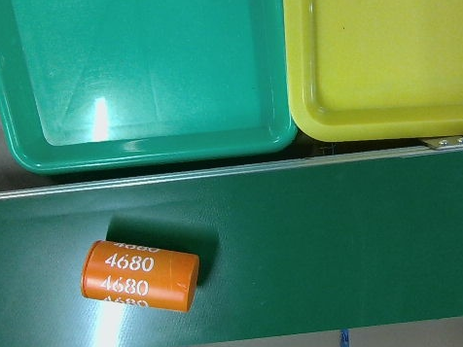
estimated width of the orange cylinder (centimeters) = 5
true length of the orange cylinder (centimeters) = 9
